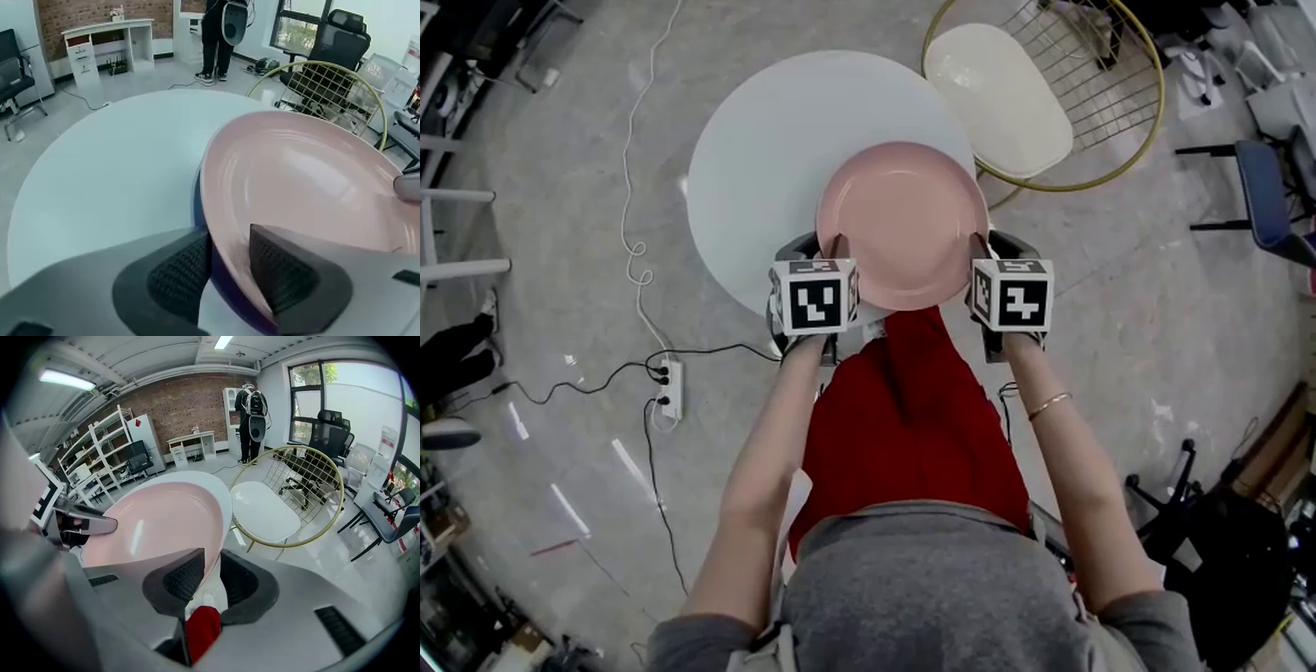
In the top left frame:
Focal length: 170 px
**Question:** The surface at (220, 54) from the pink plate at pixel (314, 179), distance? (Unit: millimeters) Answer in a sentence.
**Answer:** distance from the surface at (220, 54) to the pink plate at pixel (314, 179) is roughly 2077 mm

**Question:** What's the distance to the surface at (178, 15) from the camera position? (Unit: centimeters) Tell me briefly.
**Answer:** The depth of the surface at (178, 15) is 195.7 cm.

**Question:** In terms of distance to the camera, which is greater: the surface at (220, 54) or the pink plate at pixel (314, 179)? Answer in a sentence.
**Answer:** As for the surface at (220, 54) and the pink plate at pixel (314, 179), the farther away is the surface at (220, 54).

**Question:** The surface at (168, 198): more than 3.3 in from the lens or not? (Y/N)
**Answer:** Y

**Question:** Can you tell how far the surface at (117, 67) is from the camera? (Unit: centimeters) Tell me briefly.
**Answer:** The surface at (117, 67) sits 199.3 cm from the camera.

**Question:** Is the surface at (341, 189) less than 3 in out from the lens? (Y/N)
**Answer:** N

